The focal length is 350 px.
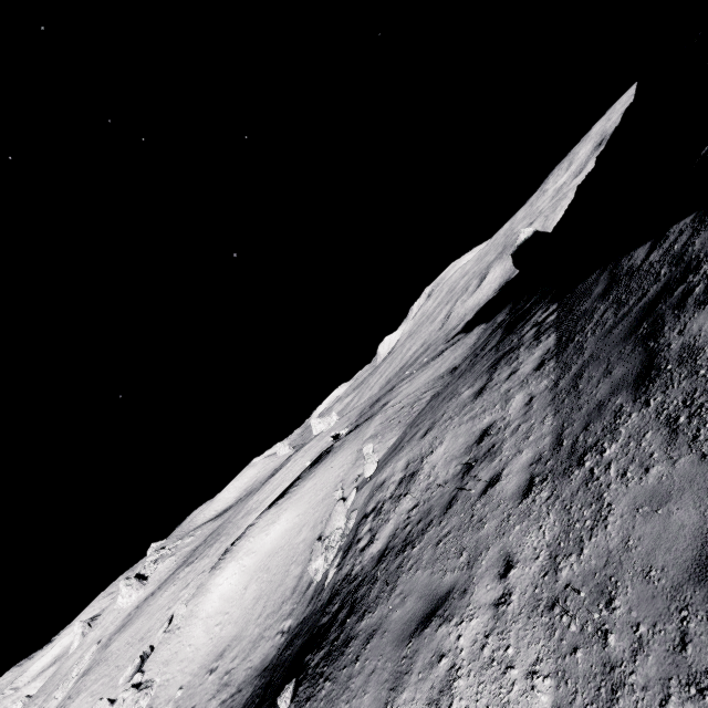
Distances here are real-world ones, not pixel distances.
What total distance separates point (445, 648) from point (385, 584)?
2.69 m

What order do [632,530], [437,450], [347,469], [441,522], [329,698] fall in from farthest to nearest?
1. [347,469]
2. [437,450]
3. [441,522]
4. [329,698]
5. [632,530]

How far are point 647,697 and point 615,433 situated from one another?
2735 millimetres

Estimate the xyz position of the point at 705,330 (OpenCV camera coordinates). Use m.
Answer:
(4.22, -0.29, 4.25)

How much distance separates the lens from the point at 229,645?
13.3 m

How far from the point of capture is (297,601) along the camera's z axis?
457 inches

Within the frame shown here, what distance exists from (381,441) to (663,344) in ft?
40.3

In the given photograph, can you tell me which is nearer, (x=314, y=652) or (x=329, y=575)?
(x=314, y=652)

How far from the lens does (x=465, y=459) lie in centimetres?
812

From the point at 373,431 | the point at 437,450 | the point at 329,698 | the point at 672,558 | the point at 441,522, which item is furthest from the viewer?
the point at 373,431

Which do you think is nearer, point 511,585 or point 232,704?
point 511,585

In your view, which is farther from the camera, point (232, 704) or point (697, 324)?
point (232, 704)

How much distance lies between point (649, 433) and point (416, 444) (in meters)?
7.44

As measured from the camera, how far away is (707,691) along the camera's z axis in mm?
2260

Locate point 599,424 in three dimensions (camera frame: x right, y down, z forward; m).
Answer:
(3.40, 0.97, 4.91)

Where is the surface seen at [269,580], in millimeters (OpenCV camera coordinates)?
(-3444, 9206, 14406)

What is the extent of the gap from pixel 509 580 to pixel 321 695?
388 cm

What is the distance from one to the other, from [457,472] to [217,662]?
1235 centimetres

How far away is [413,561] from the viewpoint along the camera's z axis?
6617mm

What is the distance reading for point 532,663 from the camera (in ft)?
11.3

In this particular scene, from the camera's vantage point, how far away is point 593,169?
27.9 m

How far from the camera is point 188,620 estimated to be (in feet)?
53.9

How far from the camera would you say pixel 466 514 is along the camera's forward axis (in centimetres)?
630
